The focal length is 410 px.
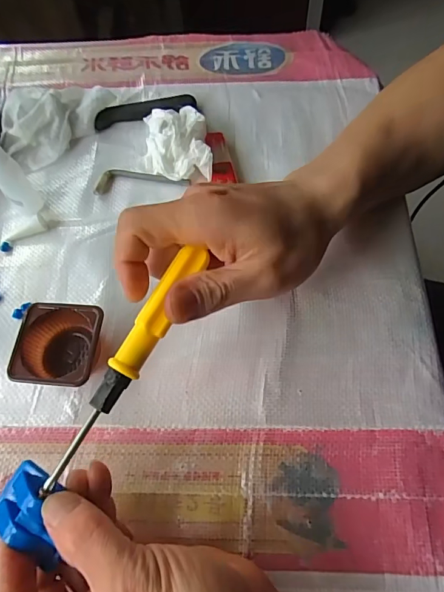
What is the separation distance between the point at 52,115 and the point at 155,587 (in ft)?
1.18

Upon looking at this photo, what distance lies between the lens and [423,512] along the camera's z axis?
0.759 feet

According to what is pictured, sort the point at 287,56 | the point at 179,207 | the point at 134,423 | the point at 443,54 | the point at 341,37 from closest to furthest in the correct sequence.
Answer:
the point at 179,207 → the point at 134,423 → the point at 443,54 → the point at 287,56 → the point at 341,37

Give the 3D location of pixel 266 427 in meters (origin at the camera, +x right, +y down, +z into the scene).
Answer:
(0.028, 0.082, 0.257)

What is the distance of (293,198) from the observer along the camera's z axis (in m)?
0.23

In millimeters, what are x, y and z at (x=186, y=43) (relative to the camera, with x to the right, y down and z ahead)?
(-38, -267, 438)

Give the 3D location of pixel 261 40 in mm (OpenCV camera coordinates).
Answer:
(41, -268, 435)

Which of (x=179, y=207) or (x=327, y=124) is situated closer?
(x=179, y=207)

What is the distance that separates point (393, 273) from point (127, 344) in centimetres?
19.8

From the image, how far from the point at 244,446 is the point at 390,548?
95mm

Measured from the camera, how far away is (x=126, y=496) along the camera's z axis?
0.801 ft

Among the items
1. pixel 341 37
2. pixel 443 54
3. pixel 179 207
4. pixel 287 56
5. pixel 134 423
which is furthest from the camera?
pixel 341 37

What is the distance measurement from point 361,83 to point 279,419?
330 millimetres

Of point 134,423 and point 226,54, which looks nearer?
point 134,423

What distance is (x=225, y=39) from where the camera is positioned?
0.44 meters

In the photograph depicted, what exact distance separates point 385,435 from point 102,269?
0.23 m

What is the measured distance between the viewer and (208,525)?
0.776 ft

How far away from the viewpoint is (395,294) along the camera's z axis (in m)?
0.29

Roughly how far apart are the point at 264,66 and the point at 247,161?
0.422 feet

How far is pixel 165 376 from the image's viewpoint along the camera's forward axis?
0.28 metres

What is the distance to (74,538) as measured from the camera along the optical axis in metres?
0.18

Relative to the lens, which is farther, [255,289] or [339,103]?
[339,103]

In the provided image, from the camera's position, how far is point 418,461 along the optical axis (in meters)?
0.24
